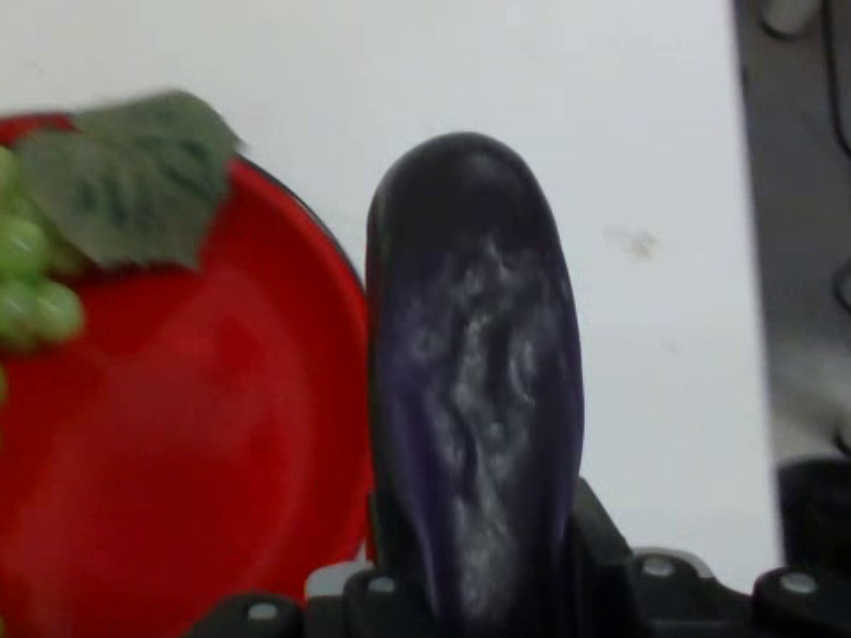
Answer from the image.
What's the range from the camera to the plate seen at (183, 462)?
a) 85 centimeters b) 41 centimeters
b
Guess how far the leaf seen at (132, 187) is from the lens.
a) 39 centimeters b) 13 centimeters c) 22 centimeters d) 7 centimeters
a
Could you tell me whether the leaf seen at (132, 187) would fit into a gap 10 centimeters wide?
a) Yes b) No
a
